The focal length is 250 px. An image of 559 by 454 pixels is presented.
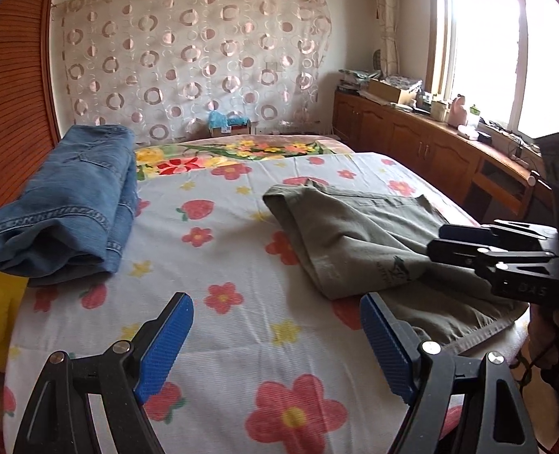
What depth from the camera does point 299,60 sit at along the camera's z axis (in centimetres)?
169.1

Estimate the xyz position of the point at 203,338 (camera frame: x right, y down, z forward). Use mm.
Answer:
(-59, 87, 178)

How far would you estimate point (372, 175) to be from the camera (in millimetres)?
422

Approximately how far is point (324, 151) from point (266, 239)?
1073mm

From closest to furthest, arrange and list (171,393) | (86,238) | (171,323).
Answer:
(171,323) → (171,393) → (86,238)

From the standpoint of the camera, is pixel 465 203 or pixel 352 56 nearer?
pixel 465 203

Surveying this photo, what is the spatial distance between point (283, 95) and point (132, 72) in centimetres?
120.9

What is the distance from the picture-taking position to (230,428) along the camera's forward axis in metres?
0.123

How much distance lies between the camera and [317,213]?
27.3cm

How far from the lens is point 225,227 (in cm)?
29.0

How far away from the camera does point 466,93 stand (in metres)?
1.234

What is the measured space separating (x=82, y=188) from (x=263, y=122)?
193.1 cm

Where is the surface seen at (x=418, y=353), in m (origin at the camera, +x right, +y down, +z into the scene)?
(0.046, 0.041, 0.066)

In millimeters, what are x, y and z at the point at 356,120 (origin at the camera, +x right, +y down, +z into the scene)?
(611, -847, 1824)

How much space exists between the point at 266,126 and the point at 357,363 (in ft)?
6.657

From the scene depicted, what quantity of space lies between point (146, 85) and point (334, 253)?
193.2 centimetres

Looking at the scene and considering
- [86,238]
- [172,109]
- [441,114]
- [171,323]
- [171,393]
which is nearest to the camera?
[171,323]

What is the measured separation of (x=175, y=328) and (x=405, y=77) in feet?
7.063

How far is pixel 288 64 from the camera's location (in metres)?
1.694

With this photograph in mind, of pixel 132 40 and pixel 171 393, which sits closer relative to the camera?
pixel 171 393

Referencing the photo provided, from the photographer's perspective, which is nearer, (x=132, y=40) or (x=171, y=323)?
(x=171, y=323)

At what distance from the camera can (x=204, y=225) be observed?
0.292m

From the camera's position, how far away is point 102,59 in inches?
46.94
